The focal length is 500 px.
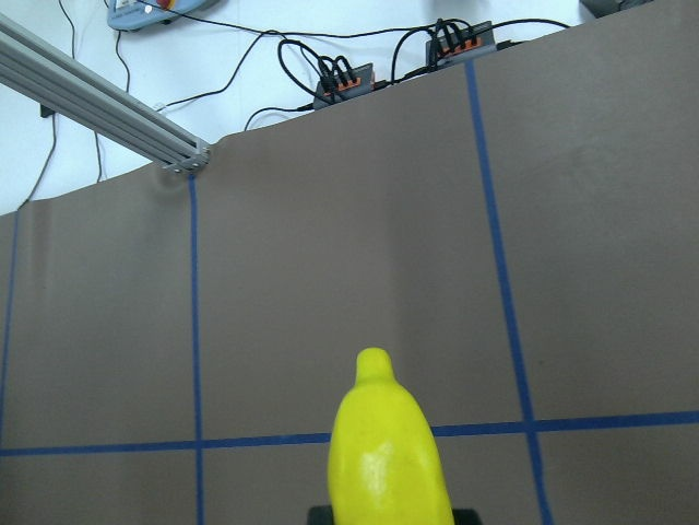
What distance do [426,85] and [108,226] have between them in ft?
1.70

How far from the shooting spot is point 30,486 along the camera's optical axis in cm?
73.1

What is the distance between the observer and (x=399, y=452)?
0.490 feet

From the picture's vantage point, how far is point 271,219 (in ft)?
2.12

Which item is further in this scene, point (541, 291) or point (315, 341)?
point (315, 341)

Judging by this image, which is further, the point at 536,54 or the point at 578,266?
the point at 536,54

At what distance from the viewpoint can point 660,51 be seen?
0.49 meters

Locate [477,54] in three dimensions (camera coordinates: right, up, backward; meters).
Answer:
(0.164, 0.265, -0.647)

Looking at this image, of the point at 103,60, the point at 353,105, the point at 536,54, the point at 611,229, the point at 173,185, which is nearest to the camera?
the point at 611,229

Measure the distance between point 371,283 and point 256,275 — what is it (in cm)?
16.0

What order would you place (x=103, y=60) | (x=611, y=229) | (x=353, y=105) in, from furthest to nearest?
1. (x=103, y=60)
2. (x=353, y=105)
3. (x=611, y=229)

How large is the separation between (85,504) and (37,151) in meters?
0.76

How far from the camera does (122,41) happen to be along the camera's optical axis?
1031mm

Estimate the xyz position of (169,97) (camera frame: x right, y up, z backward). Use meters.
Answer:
(-0.334, 0.302, -0.935)

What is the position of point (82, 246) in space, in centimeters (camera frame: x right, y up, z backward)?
(-42.0, 2.2, -79.0)

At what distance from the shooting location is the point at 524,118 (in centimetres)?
53.4

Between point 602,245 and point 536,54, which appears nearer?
point 602,245

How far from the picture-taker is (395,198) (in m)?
0.58

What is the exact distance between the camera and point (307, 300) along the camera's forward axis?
1.963 ft

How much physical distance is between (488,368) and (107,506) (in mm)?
531

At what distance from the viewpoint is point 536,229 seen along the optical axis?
0.51 meters

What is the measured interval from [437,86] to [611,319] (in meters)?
0.32

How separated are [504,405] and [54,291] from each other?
698mm
